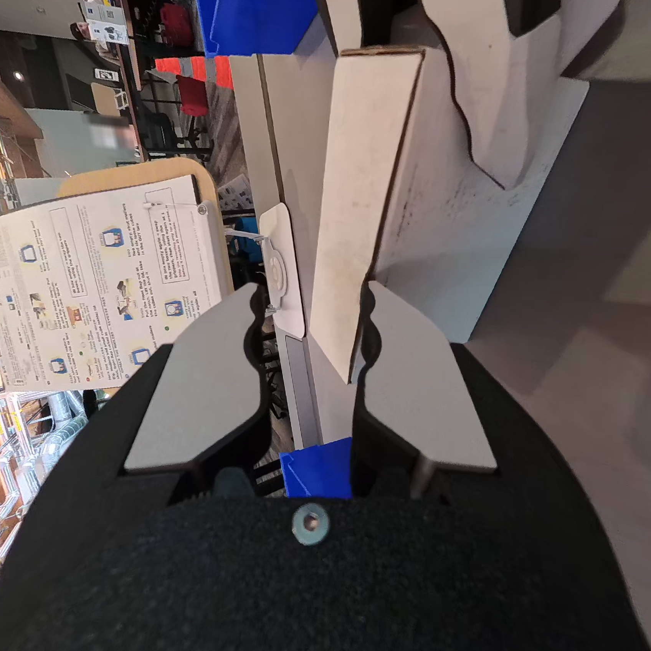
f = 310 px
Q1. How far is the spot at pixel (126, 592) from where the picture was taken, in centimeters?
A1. 4.3 centimeters.

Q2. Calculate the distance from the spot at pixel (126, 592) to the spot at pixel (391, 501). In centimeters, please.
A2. 4.0 centimeters.

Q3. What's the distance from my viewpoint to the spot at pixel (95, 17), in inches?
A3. 75.8 inches.

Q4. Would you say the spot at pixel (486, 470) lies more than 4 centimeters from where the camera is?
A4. Yep.

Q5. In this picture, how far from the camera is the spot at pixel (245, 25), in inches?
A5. 11.4 inches.

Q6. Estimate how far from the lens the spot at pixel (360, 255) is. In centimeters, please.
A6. 13.8 centimeters.

